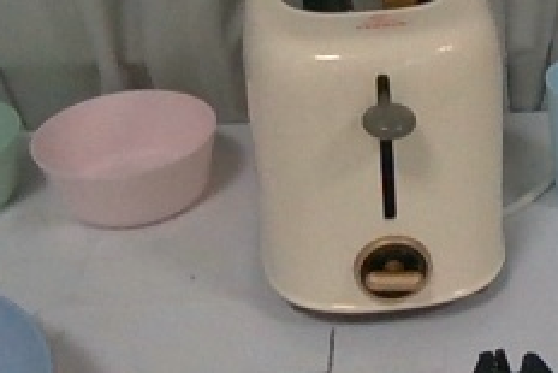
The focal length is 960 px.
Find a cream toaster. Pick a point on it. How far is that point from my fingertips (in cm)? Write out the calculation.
Where the fingertips would meet: at (468, 371), depth ≈ 10.0 cm
Cream toaster: at (374, 97), depth ≈ 44.9 cm
Forward = object depth - fingertip depth = 44.9 - 10.0 = 34.9 cm
Right of the fingertips ≈ -1.7 cm
Down from the fingertips ≈ -5.0 cm
Straight-line distance = √(forward² + right² + down²) = √(34.9² + (-1.7)² + (-5.0)²) = 35.3 cm
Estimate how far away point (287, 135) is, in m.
0.464
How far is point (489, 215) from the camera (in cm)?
50.8
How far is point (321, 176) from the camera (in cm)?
46.7
